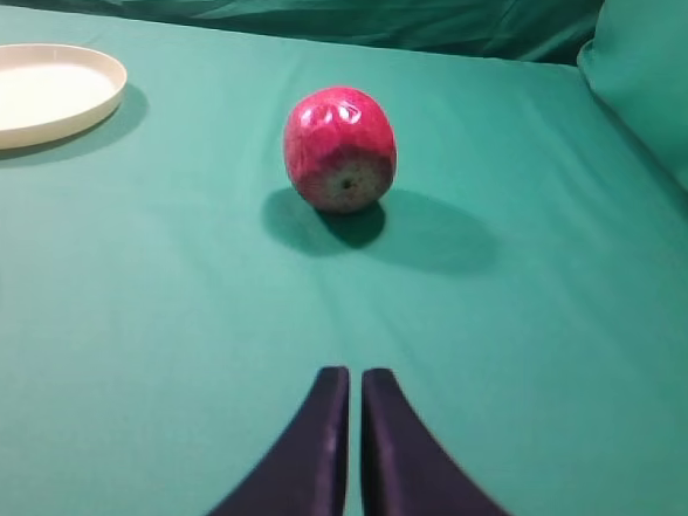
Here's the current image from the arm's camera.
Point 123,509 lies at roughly 23.6 centimetres from the camera.
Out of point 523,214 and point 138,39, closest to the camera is point 523,214.
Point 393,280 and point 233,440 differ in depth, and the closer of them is point 233,440.
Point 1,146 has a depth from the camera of 43.3 centimetres.
